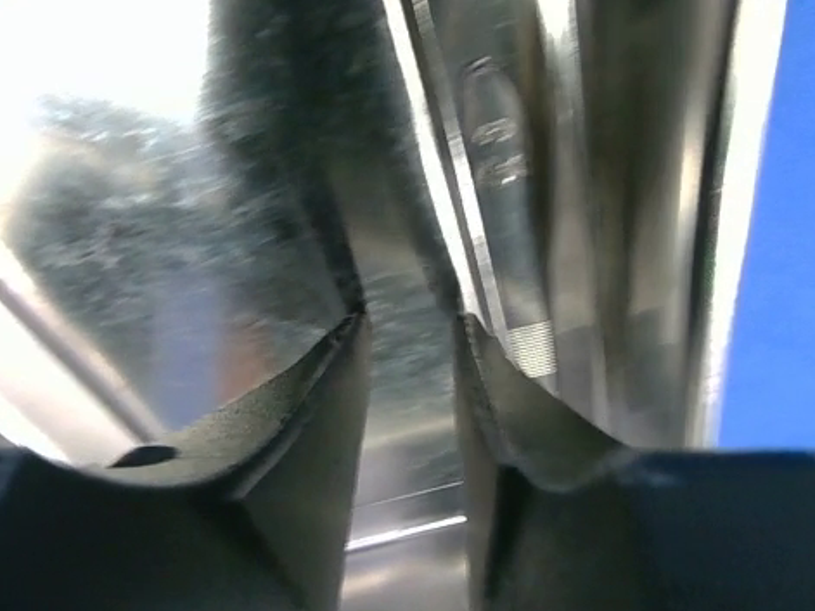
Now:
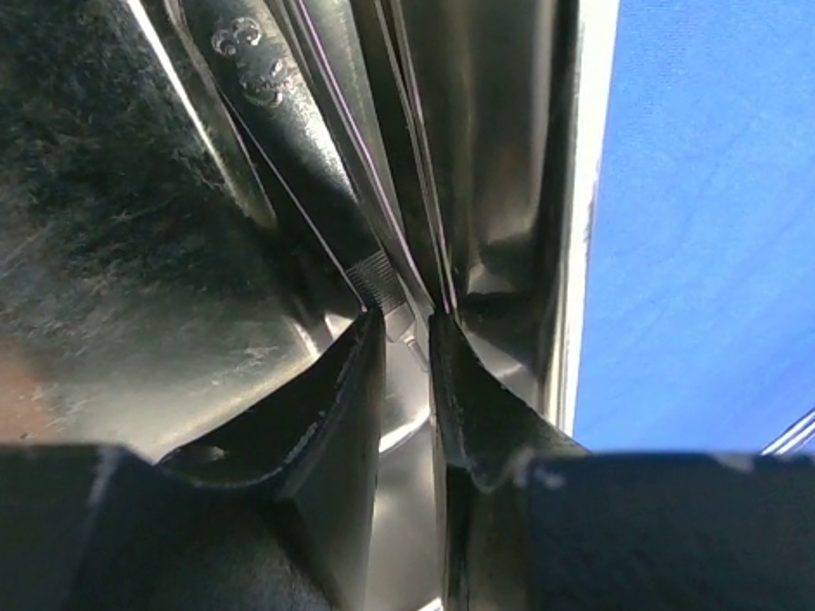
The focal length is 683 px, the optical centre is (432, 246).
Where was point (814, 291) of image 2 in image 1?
out of view
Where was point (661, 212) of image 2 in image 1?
out of view
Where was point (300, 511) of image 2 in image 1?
on the gripper
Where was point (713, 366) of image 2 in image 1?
out of view
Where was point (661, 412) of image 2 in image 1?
out of view
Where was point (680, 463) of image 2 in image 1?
on the gripper
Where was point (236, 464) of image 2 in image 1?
on the gripper
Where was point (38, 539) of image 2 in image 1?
on the gripper
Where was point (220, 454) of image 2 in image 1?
on the gripper
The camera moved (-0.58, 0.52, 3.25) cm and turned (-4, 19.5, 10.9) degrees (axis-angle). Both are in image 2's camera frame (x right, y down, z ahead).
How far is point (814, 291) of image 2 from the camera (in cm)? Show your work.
Match in image 1: out of view, so can't triangulate
Estimated depth ≈ 32.1 cm
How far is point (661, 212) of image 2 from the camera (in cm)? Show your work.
Match in image 1: out of view, so can't triangulate
Estimated depth ≈ 18.7 cm
